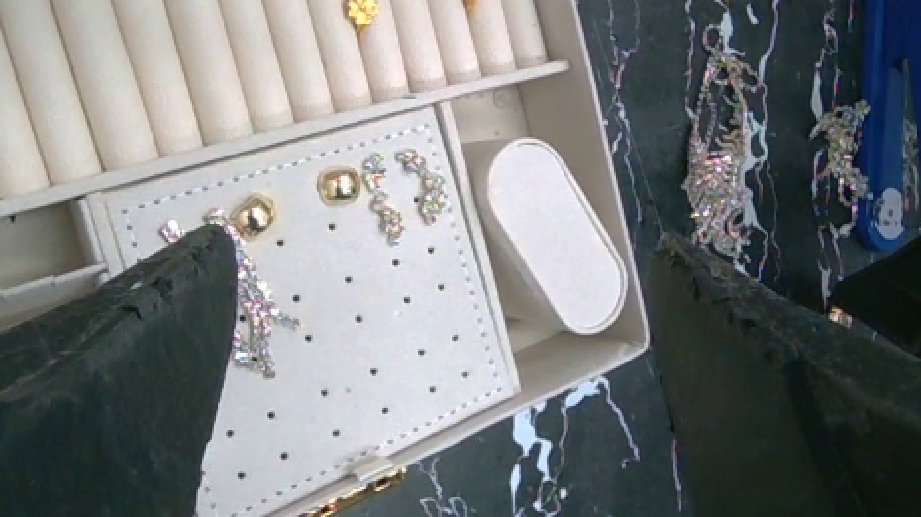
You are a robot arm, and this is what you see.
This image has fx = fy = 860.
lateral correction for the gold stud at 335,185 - Left.
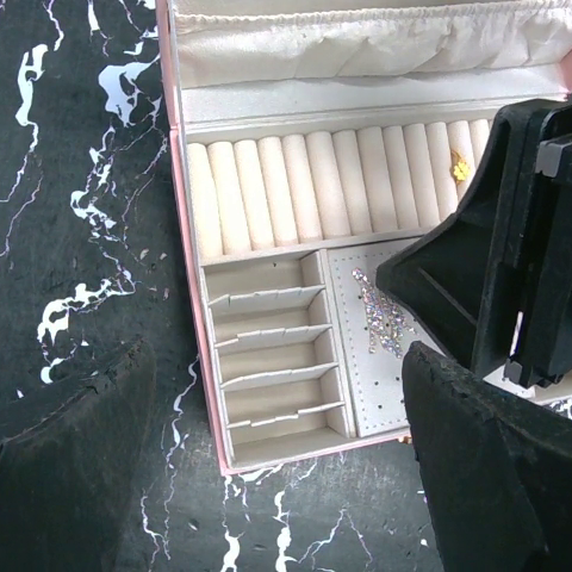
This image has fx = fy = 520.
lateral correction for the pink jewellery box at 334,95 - Right.
